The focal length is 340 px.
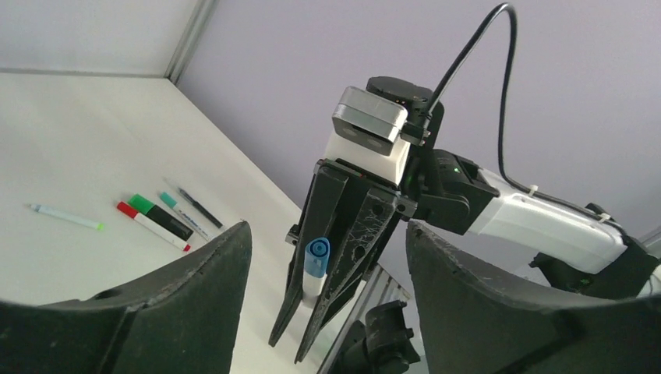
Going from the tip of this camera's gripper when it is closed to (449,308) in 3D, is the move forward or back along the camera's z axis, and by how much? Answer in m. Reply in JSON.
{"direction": "back", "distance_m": 0.054}

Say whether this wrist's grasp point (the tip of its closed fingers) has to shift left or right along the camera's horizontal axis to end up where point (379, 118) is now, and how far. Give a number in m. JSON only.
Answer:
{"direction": "right", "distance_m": 0.030}

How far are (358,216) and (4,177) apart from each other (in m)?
0.487

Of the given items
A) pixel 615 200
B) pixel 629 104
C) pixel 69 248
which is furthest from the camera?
pixel 615 200

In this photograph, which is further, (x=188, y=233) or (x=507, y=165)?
(x=507, y=165)

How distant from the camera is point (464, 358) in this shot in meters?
0.085

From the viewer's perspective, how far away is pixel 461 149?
700mm

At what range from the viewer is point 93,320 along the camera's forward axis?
0.168 feet

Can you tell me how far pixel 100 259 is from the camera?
430 mm

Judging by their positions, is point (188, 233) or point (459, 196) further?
point (188, 233)

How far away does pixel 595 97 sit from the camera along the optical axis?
60.4 cm

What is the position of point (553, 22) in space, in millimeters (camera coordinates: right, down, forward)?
(398, -298, 595)

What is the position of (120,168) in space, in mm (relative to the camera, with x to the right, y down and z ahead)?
(-353, -32, 553)

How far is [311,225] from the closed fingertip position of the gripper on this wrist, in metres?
0.090

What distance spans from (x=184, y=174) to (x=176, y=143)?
0.092 m

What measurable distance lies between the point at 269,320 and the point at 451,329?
483mm

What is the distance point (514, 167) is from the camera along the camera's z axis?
2.222 feet

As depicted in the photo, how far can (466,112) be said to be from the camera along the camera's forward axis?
68.0 centimetres

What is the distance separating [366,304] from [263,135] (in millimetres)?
472

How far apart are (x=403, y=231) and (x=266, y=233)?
327 mm

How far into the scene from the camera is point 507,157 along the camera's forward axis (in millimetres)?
678

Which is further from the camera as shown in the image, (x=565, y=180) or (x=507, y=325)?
(x=565, y=180)

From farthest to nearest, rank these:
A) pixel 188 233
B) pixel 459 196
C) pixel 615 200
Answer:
pixel 615 200 > pixel 188 233 > pixel 459 196

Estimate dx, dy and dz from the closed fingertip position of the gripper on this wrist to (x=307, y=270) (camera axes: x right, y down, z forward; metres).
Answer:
(-0.014, 0.033, 0.055)

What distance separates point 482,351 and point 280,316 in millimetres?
174

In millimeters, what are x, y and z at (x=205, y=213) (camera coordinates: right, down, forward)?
(-225, 44, 592)

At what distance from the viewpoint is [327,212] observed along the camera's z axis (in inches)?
9.24
